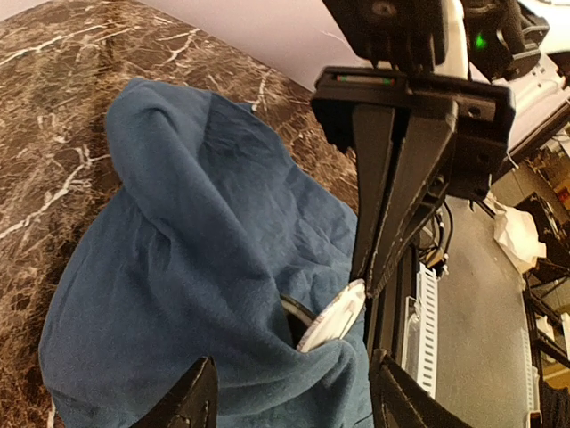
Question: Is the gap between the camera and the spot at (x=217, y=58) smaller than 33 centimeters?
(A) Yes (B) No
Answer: B

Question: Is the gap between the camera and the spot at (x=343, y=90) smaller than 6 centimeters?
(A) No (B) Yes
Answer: A

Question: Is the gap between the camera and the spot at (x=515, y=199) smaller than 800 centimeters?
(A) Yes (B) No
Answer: A

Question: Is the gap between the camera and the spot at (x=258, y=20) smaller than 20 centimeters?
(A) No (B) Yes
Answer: A

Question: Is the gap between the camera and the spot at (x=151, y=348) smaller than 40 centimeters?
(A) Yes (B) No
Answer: A

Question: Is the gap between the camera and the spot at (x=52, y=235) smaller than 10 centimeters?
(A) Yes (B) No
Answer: B

